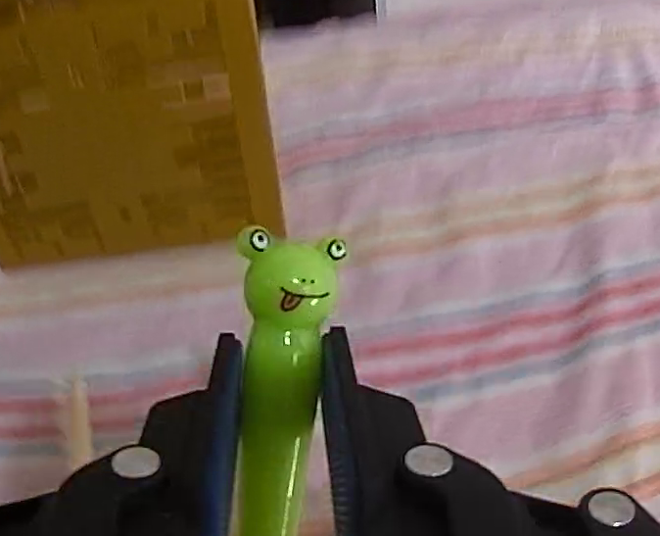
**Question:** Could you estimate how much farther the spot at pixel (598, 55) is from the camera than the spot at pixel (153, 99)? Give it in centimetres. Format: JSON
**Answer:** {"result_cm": 15.2}

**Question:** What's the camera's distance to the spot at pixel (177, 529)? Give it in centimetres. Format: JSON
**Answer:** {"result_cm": 6.8}

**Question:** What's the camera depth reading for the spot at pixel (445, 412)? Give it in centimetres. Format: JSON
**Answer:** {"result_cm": 21.6}

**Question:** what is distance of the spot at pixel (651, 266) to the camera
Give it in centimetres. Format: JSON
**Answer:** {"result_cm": 25.1}

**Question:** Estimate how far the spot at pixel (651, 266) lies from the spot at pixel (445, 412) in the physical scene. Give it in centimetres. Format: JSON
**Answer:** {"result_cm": 12.2}

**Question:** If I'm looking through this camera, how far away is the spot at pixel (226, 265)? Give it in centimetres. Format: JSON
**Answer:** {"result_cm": 27.6}

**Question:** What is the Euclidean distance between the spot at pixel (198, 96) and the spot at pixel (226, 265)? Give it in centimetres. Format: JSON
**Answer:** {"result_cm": 8.1}

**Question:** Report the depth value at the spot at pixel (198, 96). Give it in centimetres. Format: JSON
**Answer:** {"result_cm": 23.1}

